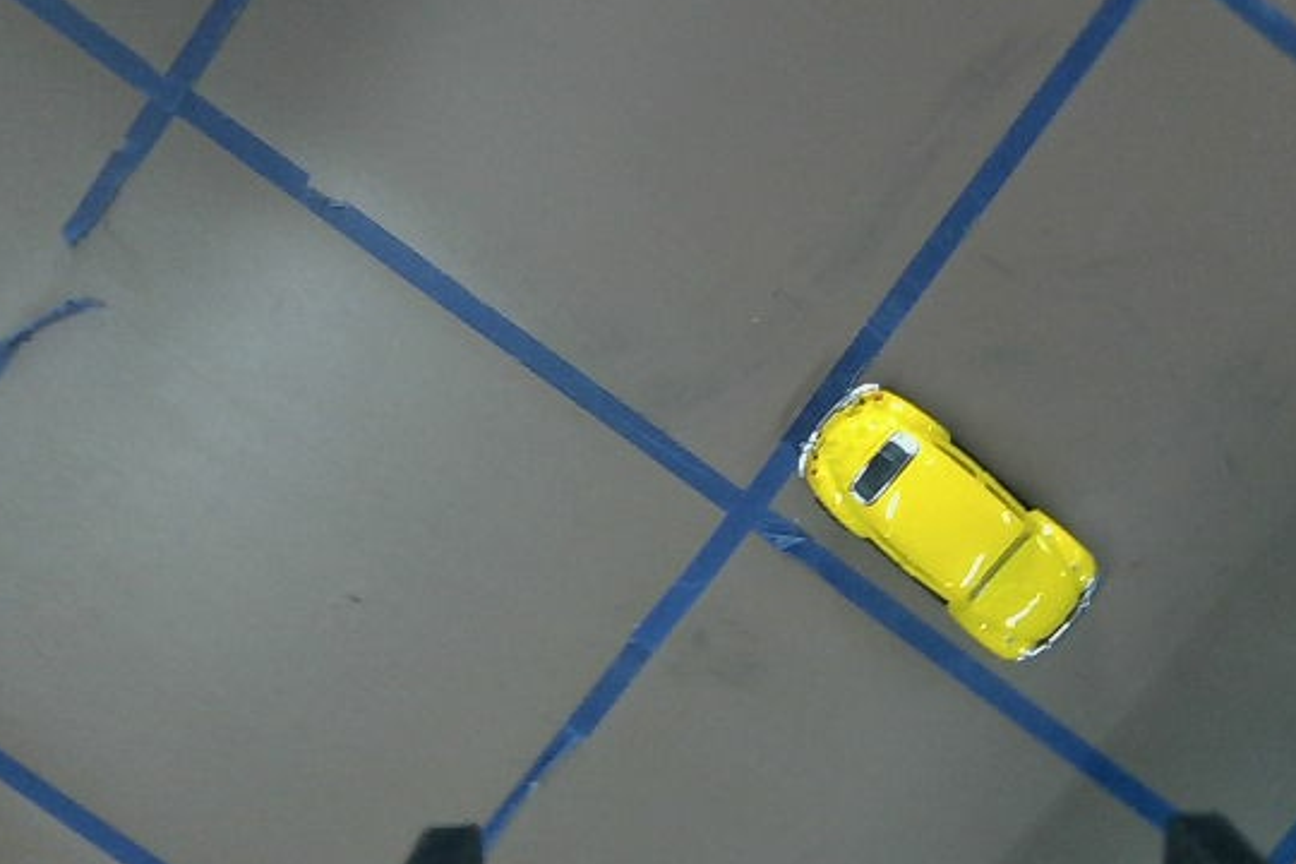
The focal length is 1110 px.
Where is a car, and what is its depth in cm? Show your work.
Position in the image: (1014, 579)
Edge pixels: (824, 416), (1068, 625)
Size in pixels = √((1068 − 824)² + (625 − 416)²) = 321 px
Actual size ≈ 11.2 cm
Depth = focal length × actual size / size in pixels = 1110 × 11.2 / 321 = 38.7 cm
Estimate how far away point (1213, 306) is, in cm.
38.9
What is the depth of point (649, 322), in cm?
39.1
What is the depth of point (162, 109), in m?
0.382
